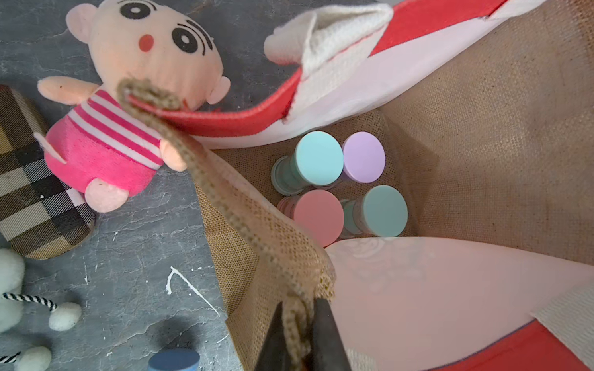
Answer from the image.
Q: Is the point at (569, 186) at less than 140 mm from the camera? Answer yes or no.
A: no
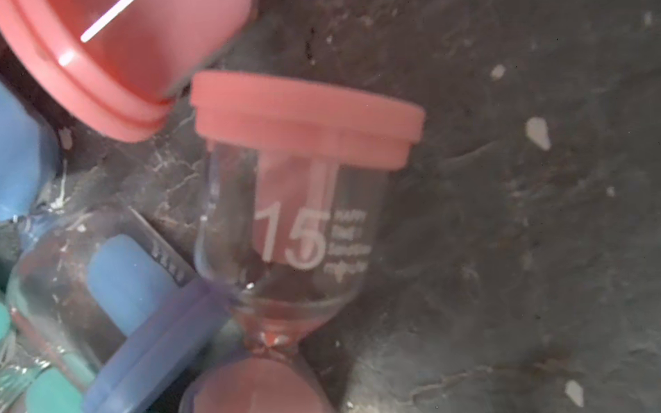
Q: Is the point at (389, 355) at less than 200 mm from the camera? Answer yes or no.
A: yes
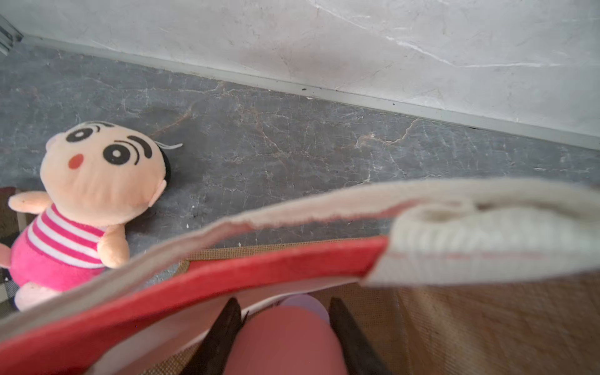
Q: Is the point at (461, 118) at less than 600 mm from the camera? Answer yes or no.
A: yes
